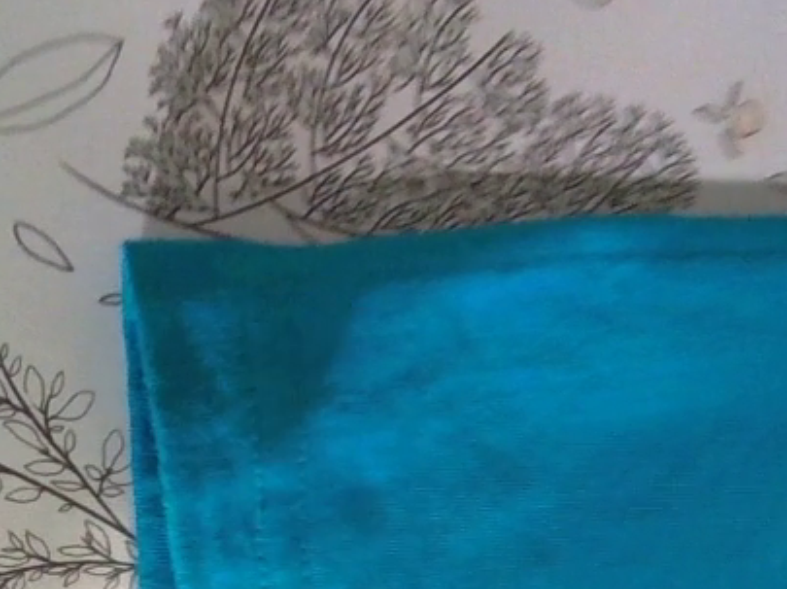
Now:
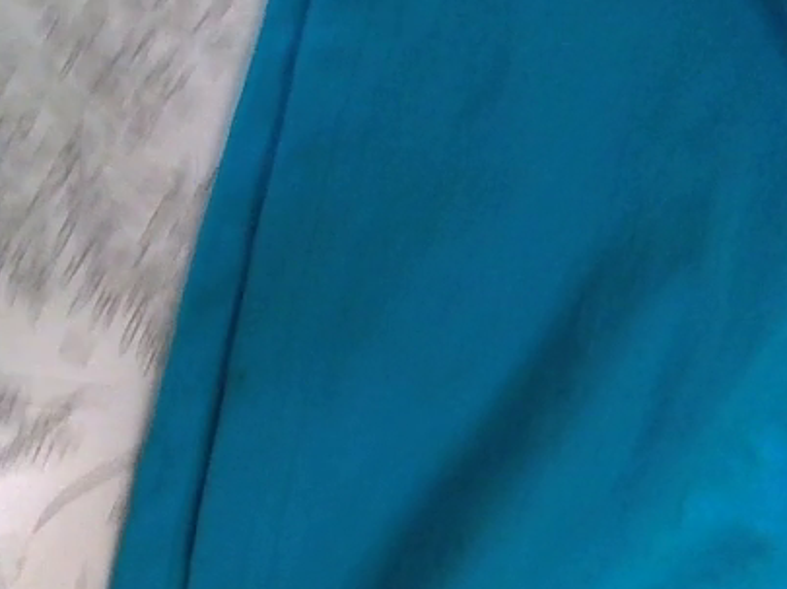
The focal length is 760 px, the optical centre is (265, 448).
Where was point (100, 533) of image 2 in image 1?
out of view
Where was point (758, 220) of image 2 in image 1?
out of view
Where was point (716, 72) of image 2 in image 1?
out of view
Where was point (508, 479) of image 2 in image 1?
out of view
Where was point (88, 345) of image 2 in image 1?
out of view
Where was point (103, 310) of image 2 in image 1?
out of view
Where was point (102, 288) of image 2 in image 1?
out of view
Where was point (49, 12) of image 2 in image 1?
out of view
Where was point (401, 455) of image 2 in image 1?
out of view
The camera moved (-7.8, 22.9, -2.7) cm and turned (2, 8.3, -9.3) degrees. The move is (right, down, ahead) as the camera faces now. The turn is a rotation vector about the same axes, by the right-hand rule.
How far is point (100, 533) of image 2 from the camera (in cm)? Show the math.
In image 1: out of view, so can't triangulate
Depth ~ 15.5 cm
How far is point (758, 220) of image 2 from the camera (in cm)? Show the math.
In image 1: out of view, so can't triangulate
Depth ~ 19.6 cm
